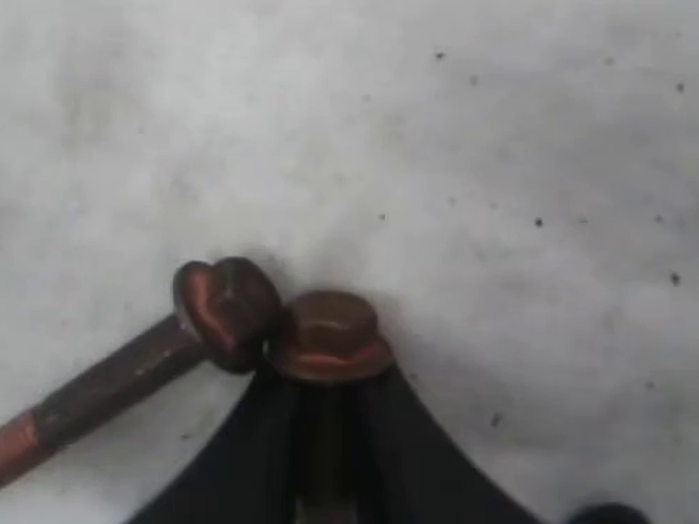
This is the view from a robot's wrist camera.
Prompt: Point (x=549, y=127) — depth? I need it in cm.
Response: Roughly 10.7 centimetres.

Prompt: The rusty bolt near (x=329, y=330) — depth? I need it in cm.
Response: Roughly 10.3 centimetres.

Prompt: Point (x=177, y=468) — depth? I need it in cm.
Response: Roughly 12.7 centimetres.

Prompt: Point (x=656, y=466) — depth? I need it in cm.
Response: Roughly 12.0 centimetres.

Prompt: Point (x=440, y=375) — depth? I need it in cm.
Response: Roughly 11.9 centimetres.

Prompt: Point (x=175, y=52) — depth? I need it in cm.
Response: Roughly 10.9 centimetres.

